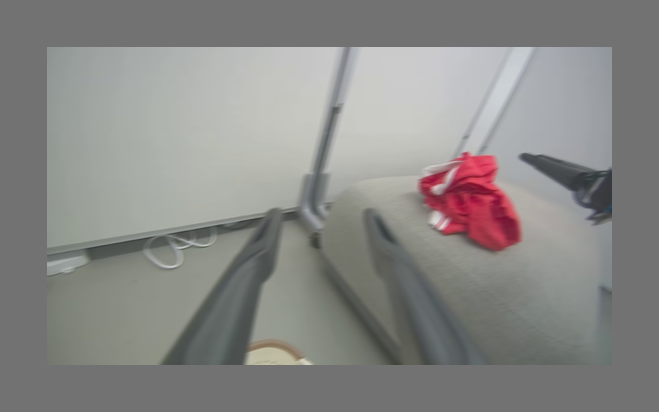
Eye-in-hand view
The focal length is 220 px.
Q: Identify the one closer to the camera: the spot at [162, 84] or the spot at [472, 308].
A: spot at [472, 308]
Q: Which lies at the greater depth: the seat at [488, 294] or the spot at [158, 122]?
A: spot at [158, 122]
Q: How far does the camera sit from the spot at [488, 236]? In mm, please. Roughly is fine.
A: 391
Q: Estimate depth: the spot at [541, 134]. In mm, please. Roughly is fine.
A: 1062
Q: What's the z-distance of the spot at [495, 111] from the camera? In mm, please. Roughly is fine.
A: 1236
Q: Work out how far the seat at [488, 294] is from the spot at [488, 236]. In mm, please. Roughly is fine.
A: 107
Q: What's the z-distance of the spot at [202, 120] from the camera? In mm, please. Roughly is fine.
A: 542
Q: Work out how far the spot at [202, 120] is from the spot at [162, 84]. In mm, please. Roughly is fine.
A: 108
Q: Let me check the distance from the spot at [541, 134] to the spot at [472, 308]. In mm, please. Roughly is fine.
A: 1235
